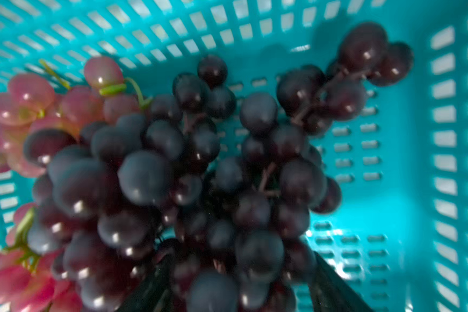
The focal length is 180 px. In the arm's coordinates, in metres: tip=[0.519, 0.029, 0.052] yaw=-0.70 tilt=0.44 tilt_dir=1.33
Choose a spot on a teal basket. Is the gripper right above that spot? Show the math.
Teal basket: at (405, 240)
Spot straight below the gripper: (236, 258)
Offset right in the image: about 0.097 m
Offset up in the image: about 0.001 m
Image right, in the arm's axes = (cos(yaw), sin(yaw)) = (cos(-0.70), sin(-0.70)) = (0.765, -0.644)
Image up, in the arm's axes = (-sin(yaw), cos(yaw)) = (0.644, 0.765)
Move = offset right * image right + offset up * image up = 0.097 * (0.765, -0.644) + 0.001 * (0.644, 0.765) = (0.075, -0.062) m
Target = tip + move = (0.519, 0.029) + (0.075, -0.062) = (0.594, -0.033) m
Length of the move = sqrt(0.075^2 + (-0.062)^2) = 0.097 m
Lined up (within 0.02 m)? 0.097 >= 0.02, so no
